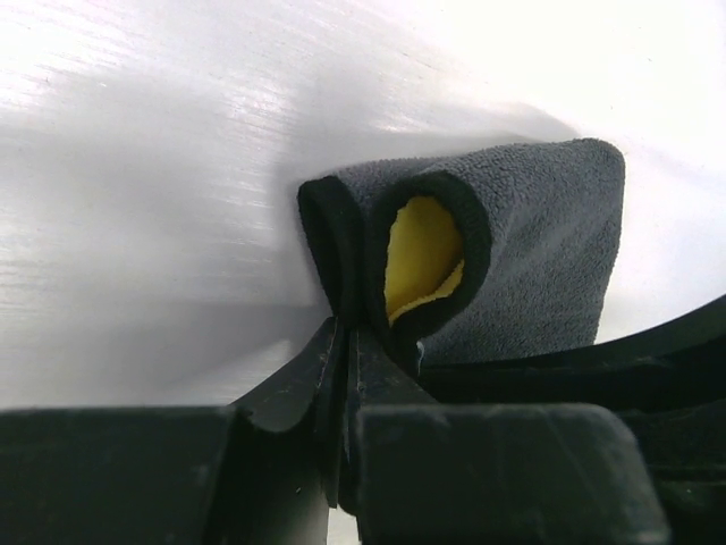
Say which is more distant from the camera: the point at (x=568, y=377) or the point at (x=183, y=84). Reply in plain English. Answer: Of the point at (x=568, y=377) and the point at (x=183, y=84), the one farther from the camera is the point at (x=568, y=377).
Is the point at (x=641, y=260) or the point at (x=135, y=393) the nearer one? Reply in plain English. Answer: Comparing the point at (x=641, y=260) with the point at (x=135, y=393), the nearer to the camera is the point at (x=135, y=393).
Now determine: the point at (x=185, y=209) or the point at (x=422, y=28), which is farther from the camera? Reply in plain English. Answer: Of the point at (x=185, y=209) and the point at (x=422, y=28), the more distant from the viewpoint is the point at (x=422, y=28).
Could you estimate how far the point at (x=448, y=509) is from the camera (mm)? A rough figure will do. Reply in plain English. Answer: The distance between the lens and the point at (x=448, y=509) is 29 mm.
So how far is the point at (x=183, y=84) from the point at (x=641, y=260) (mm)? A rough figure will do. Reply in plain English. Answer: In the real scene, the point at (x=183, y=84) and the point at (x=641, y=260) are separated by 263 mm, point to point.
How far do you reckon the point at (x=448, y=509) is from the point at (x=422, y=28) (mm)? A rough figure will do. Reply in plain English. Answer: In the real scene, the point at (x=448, y=509) and the point at (x=422, y=28) are separated by 152 mm, point to point.
